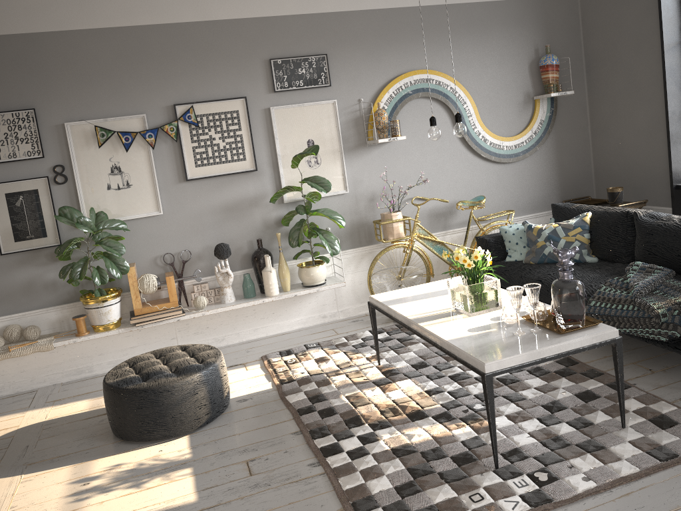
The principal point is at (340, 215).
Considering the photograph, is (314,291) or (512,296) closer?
(512,296)

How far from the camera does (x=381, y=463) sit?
2.76 metres

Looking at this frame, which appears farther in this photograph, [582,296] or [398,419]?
[398,419]

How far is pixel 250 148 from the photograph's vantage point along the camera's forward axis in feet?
15.8

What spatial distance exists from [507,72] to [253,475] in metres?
4.22

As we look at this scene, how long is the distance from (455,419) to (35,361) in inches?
128

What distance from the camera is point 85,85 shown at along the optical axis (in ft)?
14.6

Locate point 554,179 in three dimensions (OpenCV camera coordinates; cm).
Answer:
(210, -35, 577)

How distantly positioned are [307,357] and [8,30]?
321 cm

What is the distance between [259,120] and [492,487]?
11.0 ft

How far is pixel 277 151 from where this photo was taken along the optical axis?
4.89 m

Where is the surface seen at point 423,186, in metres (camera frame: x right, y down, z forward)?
(0.76, -0.26, 5.35)

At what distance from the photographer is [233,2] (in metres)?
4.72

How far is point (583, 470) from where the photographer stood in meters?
2.50

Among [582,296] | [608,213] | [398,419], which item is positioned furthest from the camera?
[608,213]

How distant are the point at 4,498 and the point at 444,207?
392 cm

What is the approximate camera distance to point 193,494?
2754mm

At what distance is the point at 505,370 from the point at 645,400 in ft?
3.31

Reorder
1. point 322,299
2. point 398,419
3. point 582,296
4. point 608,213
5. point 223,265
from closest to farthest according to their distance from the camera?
point 582,296, point 398,419, point 608,213, point 223,265, point 322,299

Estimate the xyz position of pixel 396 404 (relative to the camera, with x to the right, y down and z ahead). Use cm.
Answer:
(32, 108, 335)

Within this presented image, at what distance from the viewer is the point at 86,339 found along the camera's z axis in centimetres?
429

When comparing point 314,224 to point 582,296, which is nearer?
point 582,296

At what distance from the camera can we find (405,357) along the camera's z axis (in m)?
4.04
